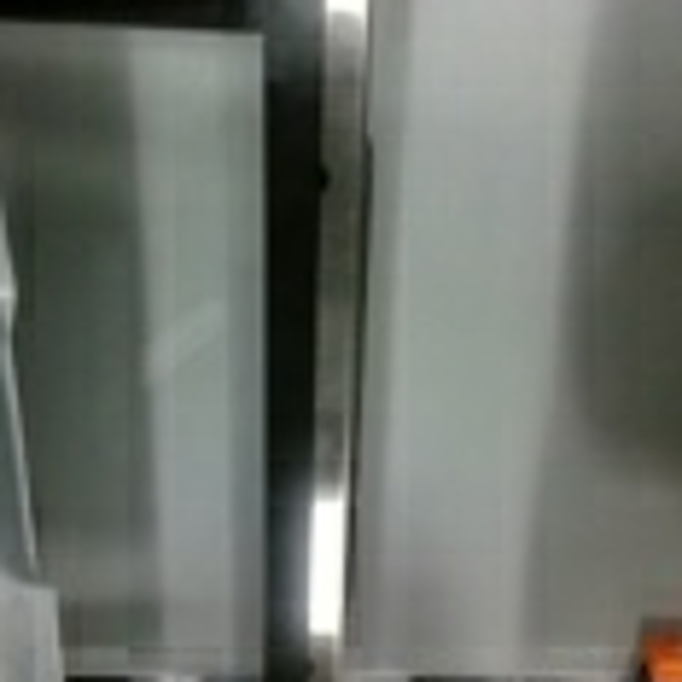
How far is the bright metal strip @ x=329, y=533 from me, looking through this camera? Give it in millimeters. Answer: About 330mm.
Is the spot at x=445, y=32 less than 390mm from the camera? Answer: yes
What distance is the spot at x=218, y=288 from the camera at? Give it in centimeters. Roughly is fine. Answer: The depth is 33cm.
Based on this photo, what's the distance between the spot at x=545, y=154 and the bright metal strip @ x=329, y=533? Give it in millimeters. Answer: About 157mm, straight-line.
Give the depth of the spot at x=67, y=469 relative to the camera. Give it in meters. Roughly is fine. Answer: I'd estimate 0.36m.
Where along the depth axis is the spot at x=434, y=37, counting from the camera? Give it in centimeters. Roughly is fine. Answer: The spot at x=434, y=37 sits about 29cm away.
